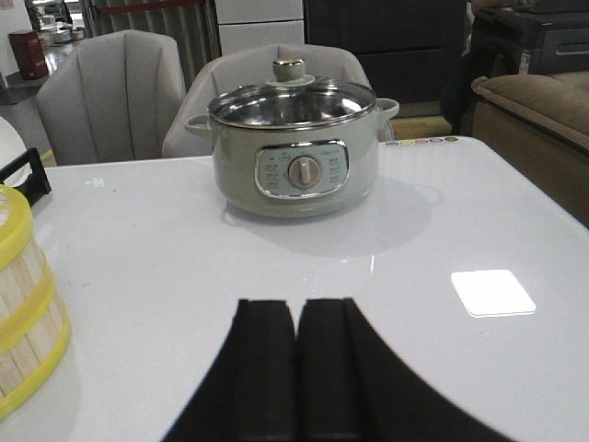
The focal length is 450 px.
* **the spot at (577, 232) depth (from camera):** 56.6 centimeters
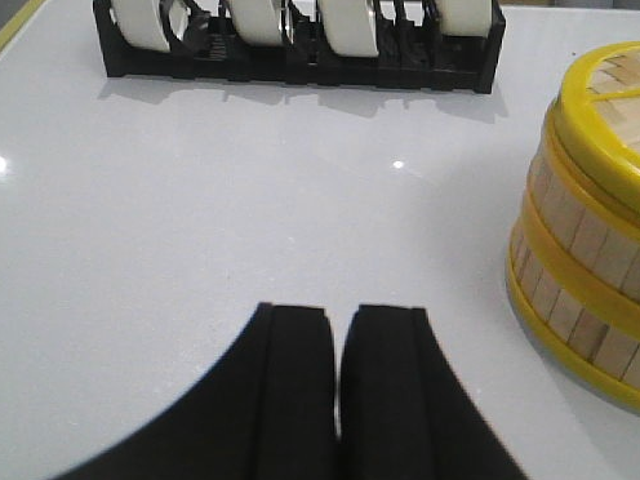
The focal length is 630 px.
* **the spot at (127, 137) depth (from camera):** 58.1 centimeters
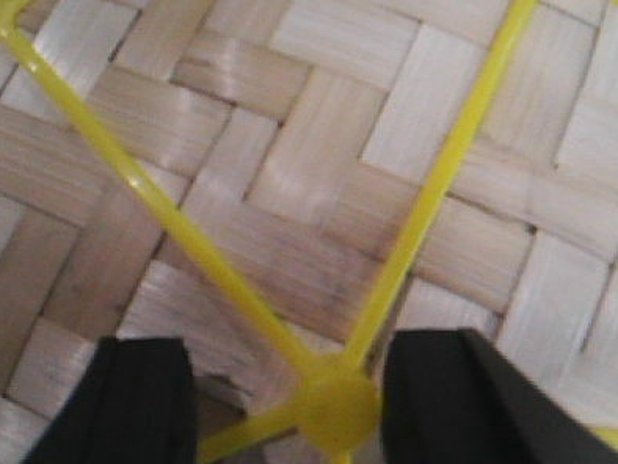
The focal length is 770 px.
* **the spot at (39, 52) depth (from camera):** 15.1 centimeters
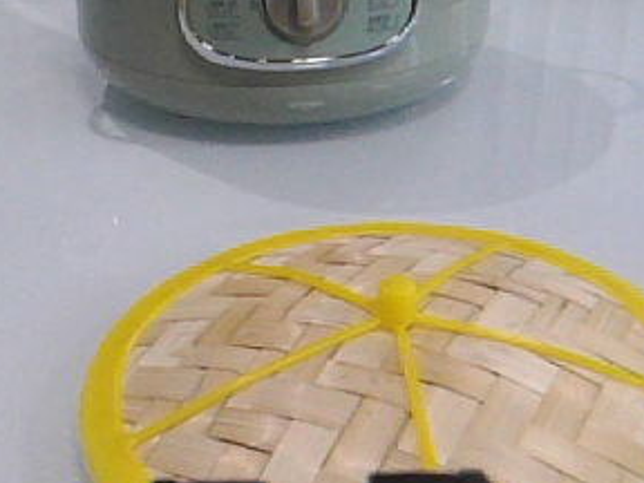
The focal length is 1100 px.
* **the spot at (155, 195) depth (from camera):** 55.5 centimeters
